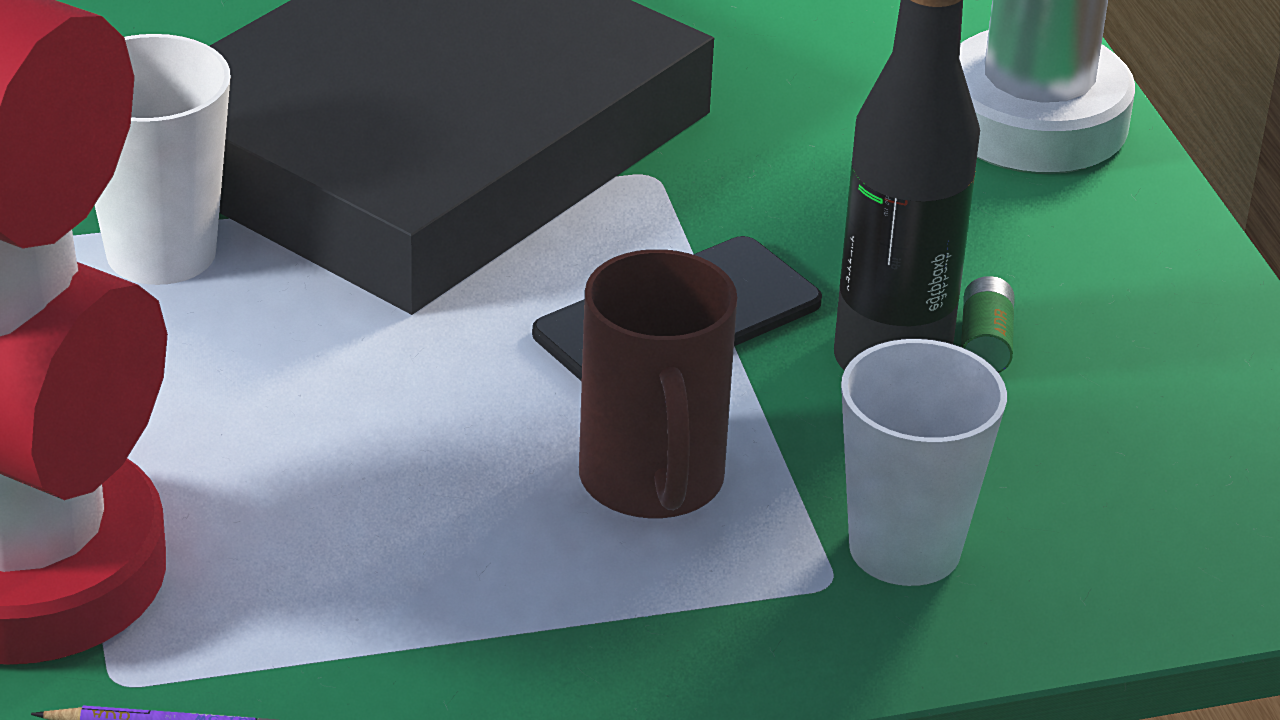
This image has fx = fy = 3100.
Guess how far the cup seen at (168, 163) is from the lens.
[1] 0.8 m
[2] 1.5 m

2

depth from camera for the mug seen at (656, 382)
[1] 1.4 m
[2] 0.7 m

1

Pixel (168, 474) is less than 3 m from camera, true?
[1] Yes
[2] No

1

